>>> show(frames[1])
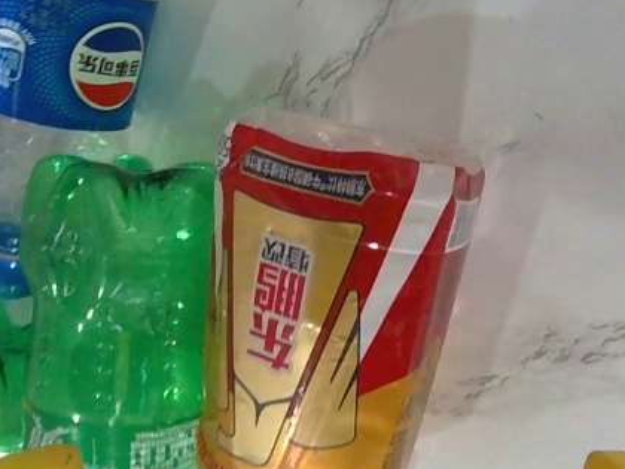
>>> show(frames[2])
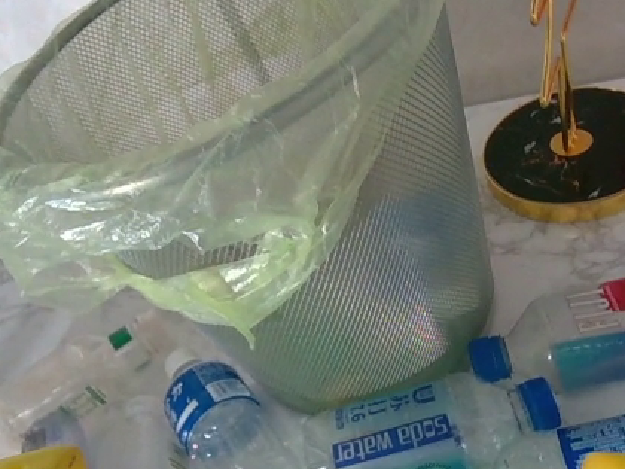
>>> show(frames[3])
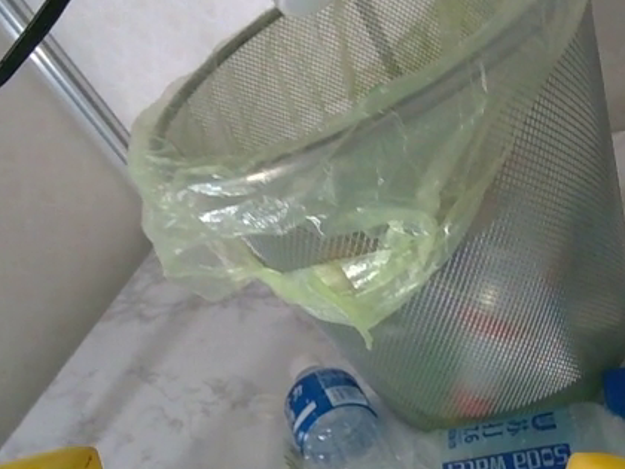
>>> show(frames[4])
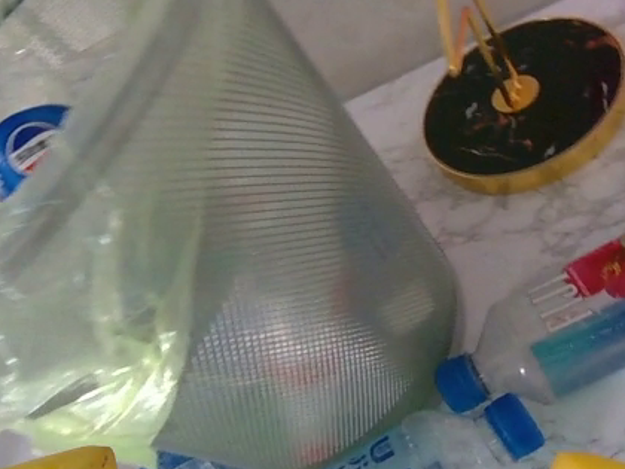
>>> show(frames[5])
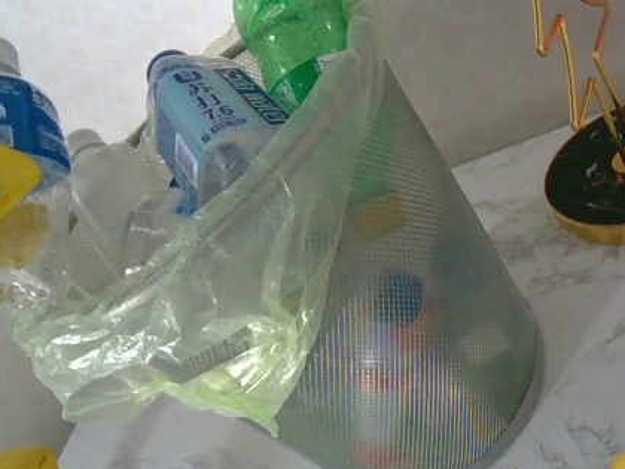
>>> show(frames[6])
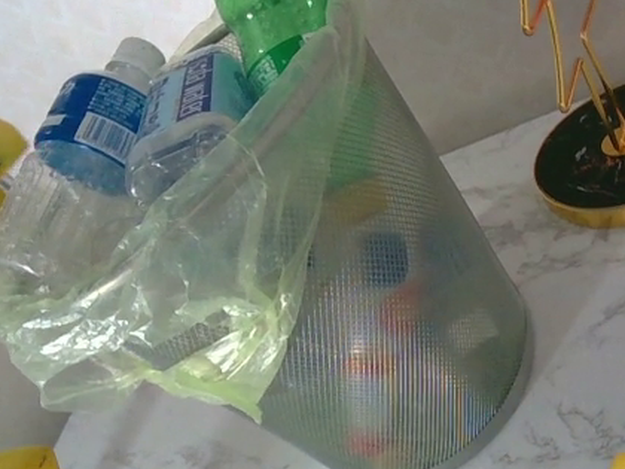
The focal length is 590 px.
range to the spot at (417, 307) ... 319 mm
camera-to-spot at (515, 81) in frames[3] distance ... 229 mm
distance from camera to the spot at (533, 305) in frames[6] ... 454 mm
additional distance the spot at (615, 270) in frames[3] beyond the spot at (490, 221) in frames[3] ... 79 mm
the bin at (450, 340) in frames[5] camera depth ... 333 mm
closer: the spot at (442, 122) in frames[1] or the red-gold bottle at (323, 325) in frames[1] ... The red-gold bottle at (323, 325) in frames[1]
